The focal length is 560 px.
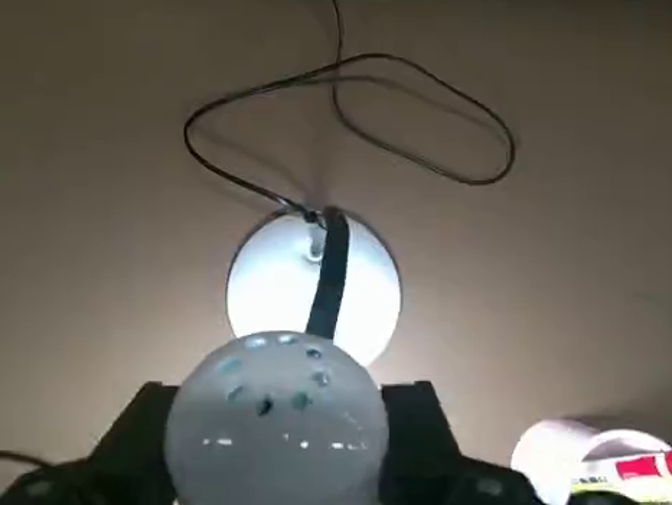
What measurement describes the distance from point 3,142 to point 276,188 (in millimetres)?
237

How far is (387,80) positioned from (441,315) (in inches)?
8.39

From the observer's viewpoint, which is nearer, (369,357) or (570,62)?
(369,357)

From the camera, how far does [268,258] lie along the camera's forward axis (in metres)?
0.45

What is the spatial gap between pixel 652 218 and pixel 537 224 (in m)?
0.10

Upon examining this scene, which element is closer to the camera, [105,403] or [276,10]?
[105,403]

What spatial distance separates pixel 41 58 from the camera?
0.48m

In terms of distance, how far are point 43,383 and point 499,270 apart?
37.8cm

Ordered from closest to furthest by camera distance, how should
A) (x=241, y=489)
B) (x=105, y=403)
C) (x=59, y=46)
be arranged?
1. (x=241, y=489)
2. (x=105, y=403)
3. (x=59, y=46)

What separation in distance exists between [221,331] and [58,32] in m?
0.31

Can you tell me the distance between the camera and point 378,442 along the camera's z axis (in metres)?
0.12

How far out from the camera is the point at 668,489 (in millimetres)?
358

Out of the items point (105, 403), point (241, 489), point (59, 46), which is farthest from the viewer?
point (59, 46)

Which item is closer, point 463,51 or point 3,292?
point 3,292

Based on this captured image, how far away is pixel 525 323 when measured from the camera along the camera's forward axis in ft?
1.53

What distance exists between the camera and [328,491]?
0.11m

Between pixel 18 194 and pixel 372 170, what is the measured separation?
0.985ft

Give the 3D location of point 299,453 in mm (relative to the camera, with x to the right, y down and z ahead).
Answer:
(-7, 39, 109)

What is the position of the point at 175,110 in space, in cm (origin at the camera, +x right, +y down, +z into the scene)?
(-14.1, -12.4, 47.9)

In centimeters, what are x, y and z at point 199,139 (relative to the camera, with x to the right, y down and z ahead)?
(-11.8, -9.8, 47.6)

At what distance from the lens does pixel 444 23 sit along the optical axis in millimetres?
510

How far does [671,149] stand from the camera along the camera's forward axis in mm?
501

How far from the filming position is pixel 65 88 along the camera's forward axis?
0.48m
